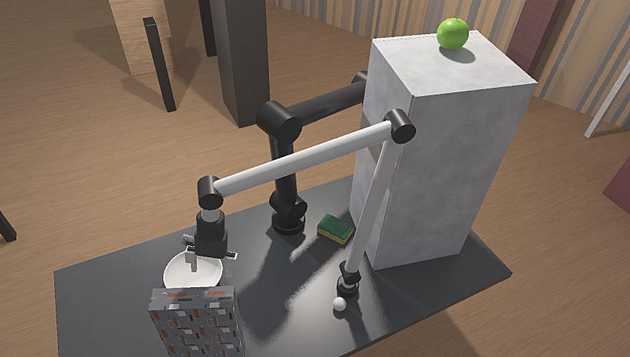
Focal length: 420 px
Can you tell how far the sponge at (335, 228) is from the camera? 144 cm
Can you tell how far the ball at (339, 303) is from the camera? 123 cm
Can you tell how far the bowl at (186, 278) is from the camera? 131 cm
